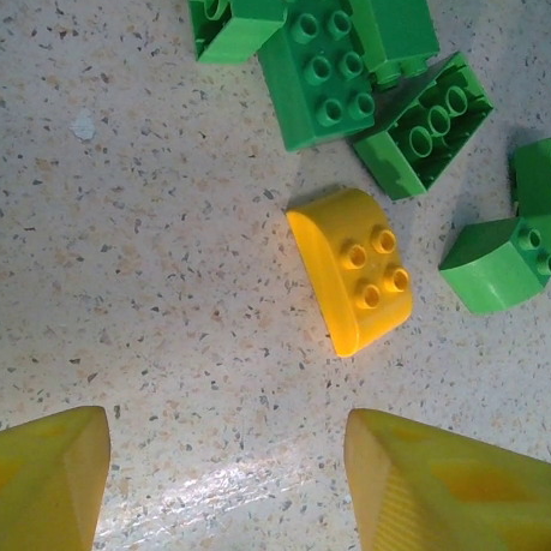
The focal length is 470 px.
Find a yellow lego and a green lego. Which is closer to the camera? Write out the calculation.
Yellow lego: pixel (346, 241), depth: about 17.5 cm
Green lego: pixel (415, 139), depth: about 19.6 cm
Depths: 17.5 < 19.6
Closer to the camera: yellow lego
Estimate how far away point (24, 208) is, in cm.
14.6
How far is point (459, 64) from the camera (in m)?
0.204
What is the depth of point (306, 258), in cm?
18.5
